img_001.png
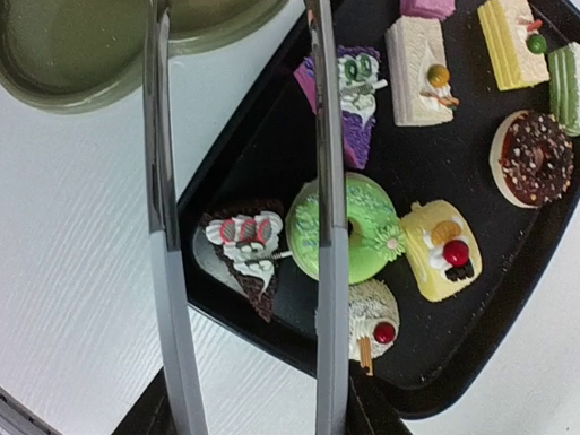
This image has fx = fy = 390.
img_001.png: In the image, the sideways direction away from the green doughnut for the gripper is left.
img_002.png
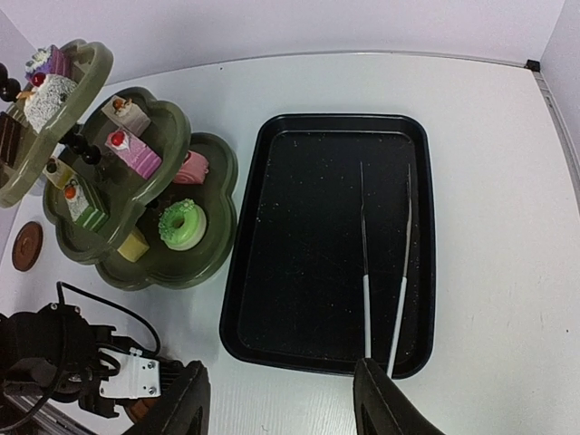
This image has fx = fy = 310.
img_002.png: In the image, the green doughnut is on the left.
